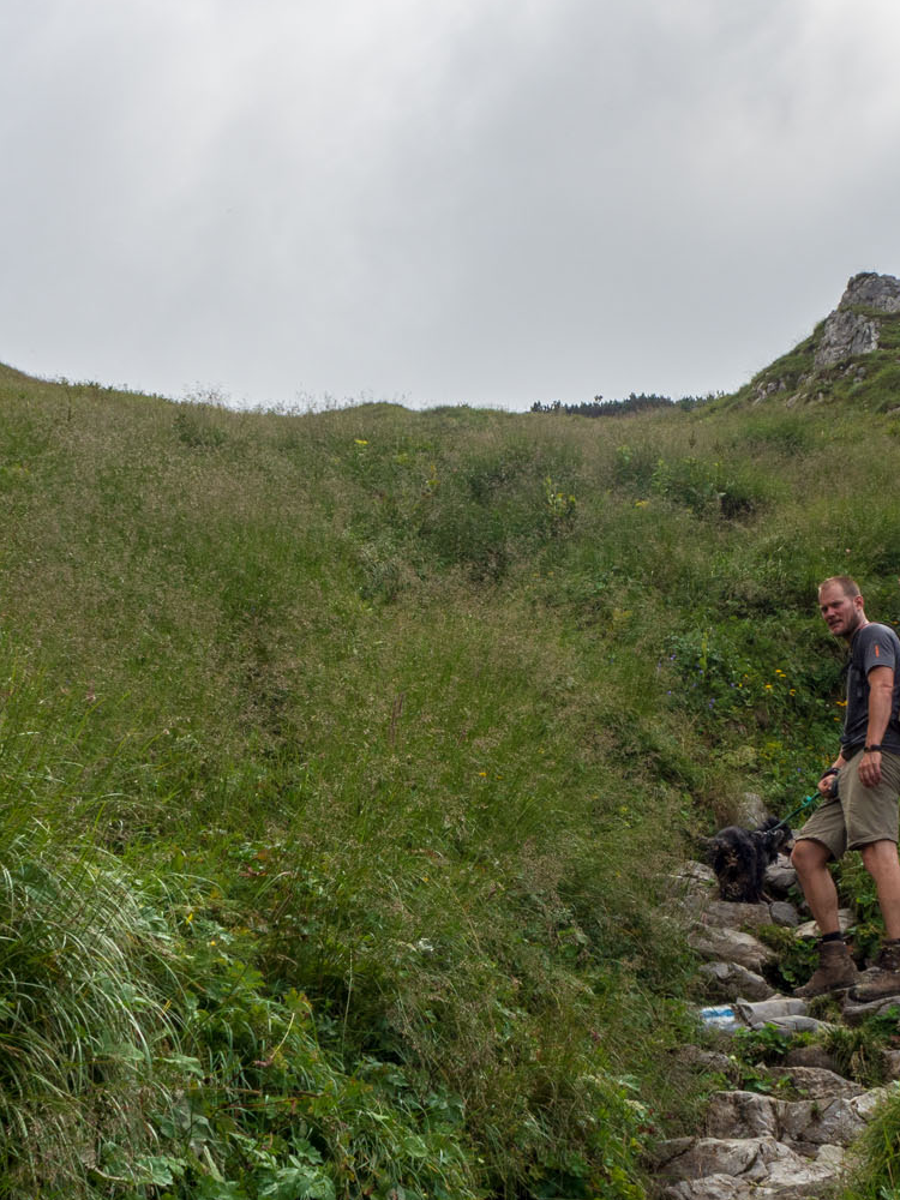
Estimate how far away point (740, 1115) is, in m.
4.598
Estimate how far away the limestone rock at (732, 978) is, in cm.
598.8
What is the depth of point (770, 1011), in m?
5.637
